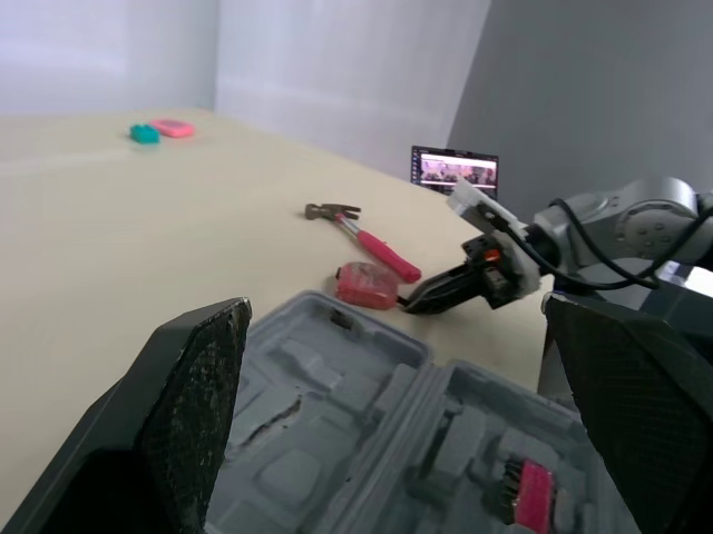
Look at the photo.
Q: Depth to the point at column 684, row 214, please.
A: 32.3 cm.
Q: Depth to the point at column 342, row 463, please.
A: 23.1 cm.
Q: Depth to the point at column 513, row 392, please.
A: 30.0 cm.
